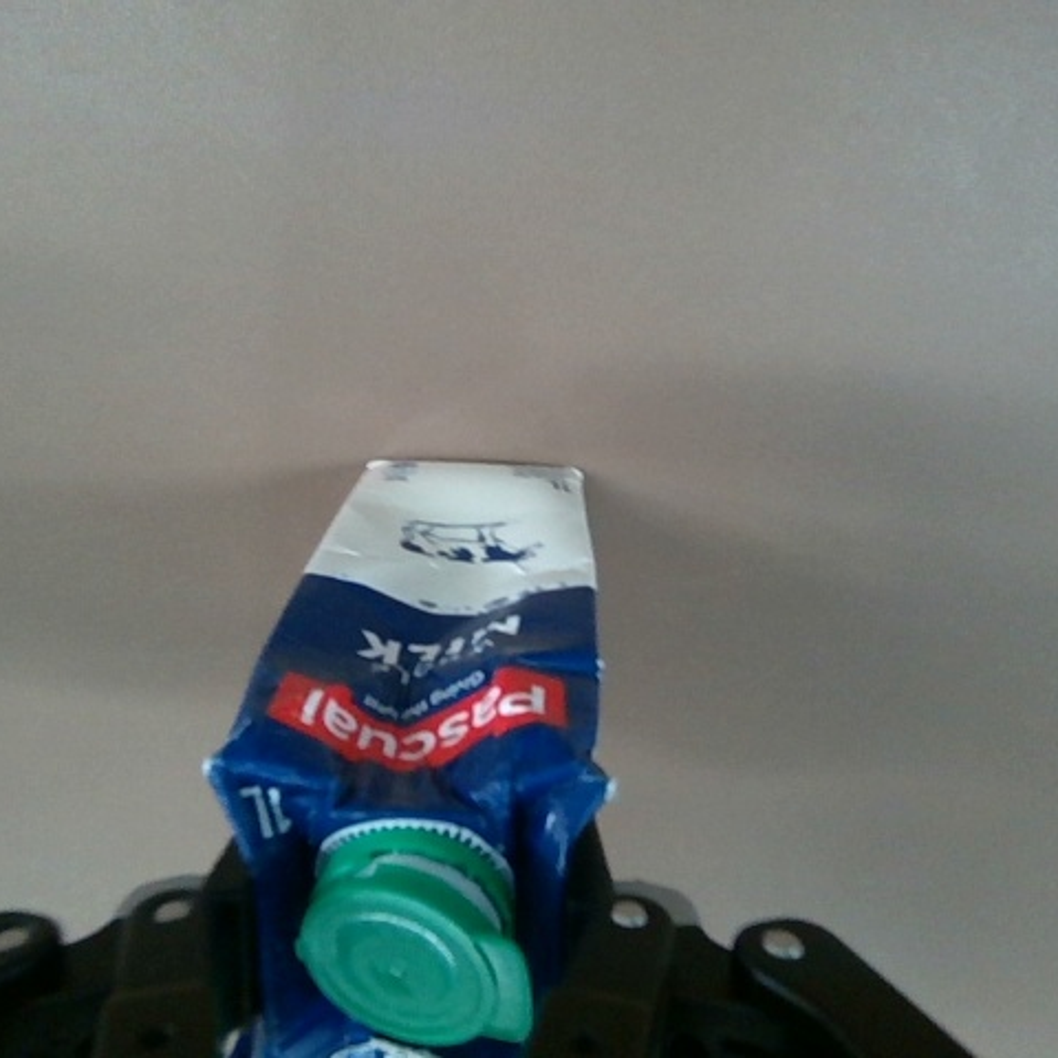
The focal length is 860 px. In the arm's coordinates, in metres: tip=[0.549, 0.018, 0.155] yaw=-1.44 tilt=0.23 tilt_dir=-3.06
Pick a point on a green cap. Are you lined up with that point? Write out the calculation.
Green cap: pixel (413, 942)
Where the gripper would land: (429, 842)
Gap right in the image ≈ 0.000 m
Gap up in the image ≈ 0.018 m (measured in the arm's xy plane; from this camera angle, the point appears below the landing spot)
Image right, in the arm's axes = (cos(yaw), sin(yaw)) = (cos(-1.44), sin(-1.44)) = (0.130, -0.991)
Image up, in the arm's axes = (-sin(yaw), cos(yaw)) = (0.991, 0.130)
Move = gap right × image right + gap up × image up = 0.000 × (0.130, -0.991) + 0.018 × (0.991, 0.130) = (0.018, 0.002) m
Goal = tip + move = (0.549, 0.018) + (0.018, 0.002) = (0.567, 0.020) m
Length of the move = √(0.018² + 0.002²) = 0.018 m
Lined up (within 0.02 m)? 0.018 < 0.02, so yes
